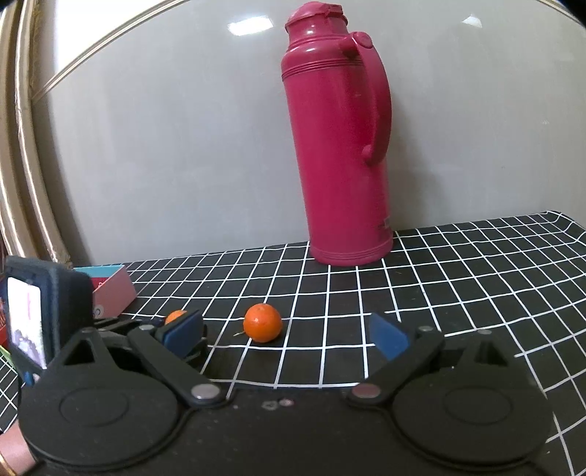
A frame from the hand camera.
### If a waterline drawn on the image rose steadily from its bottom edge, which of the orange near (263,324) or the tall pink flask would it reach first?
the orange

### If this image were a map with north pointing down, which of the orange near (263,324) or the tall pink flask would lie further north?
the orange

